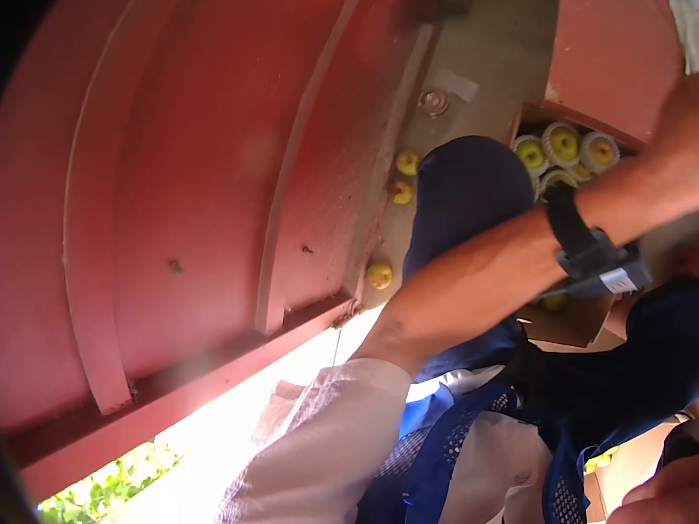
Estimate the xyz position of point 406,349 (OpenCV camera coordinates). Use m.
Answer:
(0.046, 0.073, 0.234)

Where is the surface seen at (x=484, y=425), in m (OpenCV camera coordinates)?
(0.137, 0.179, 0.255)

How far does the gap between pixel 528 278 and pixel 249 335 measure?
1.413 ft

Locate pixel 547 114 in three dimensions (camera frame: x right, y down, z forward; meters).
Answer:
(0.248, -0.201, 0.283)

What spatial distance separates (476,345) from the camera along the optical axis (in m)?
0.318

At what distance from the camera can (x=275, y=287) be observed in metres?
0.469

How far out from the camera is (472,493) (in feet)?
0.572

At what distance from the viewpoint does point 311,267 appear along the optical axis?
59.0 cm

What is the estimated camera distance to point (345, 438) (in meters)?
0.183

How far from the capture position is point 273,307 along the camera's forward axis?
0.477 m

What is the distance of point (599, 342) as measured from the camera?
360mm

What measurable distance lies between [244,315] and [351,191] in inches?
14.19

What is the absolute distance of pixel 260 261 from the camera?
459 millimetres

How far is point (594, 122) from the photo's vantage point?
249 mm
